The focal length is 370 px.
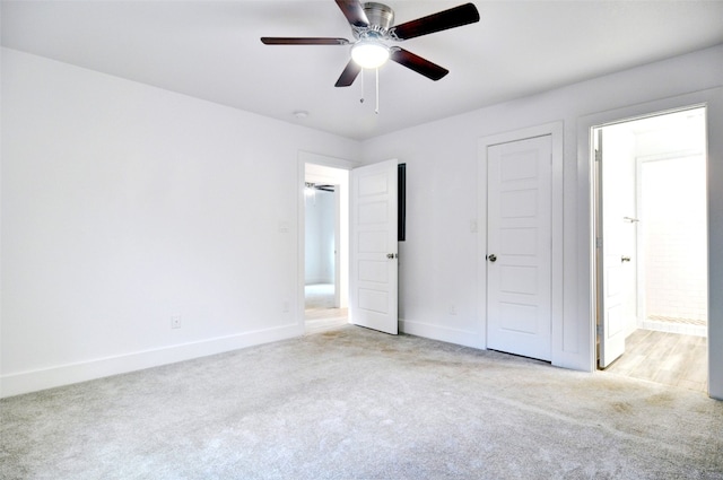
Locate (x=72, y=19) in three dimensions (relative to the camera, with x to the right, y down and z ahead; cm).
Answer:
(-181, -138, 232)

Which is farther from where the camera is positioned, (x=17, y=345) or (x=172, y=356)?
(x=172, y=356)

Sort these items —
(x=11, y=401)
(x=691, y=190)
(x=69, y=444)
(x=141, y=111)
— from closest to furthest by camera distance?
(x=69, y=444) < (x=11, y=401) < (x=141, y=111) < (x=691, y=190)

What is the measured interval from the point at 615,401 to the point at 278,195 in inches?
140

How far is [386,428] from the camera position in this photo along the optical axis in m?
2.16

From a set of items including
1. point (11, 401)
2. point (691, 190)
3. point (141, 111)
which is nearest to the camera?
point (11, 401)

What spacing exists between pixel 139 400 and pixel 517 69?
12.3 ft

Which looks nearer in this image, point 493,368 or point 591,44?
point 591,44

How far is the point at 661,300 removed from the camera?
4746 mm

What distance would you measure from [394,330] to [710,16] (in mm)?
3702

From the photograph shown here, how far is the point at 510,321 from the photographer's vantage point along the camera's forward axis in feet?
12.0

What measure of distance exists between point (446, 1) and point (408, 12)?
228 millimetres

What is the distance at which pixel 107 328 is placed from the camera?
3.06 meters

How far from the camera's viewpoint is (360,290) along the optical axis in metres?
4.88

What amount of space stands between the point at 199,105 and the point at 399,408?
10.7ft

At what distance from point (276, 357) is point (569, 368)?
265 centimetres

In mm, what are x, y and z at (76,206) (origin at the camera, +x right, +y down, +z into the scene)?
(-2260, -268, 2928)

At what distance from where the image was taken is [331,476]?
68.0 inches

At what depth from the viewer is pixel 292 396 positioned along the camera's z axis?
2.62 meters

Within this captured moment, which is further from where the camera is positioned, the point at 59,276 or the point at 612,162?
the point at 612,162

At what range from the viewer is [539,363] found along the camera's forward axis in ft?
11.1

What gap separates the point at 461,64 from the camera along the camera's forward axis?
113 inches

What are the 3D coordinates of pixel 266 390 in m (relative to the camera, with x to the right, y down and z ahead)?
(-0.71, 1.11, 2.74)
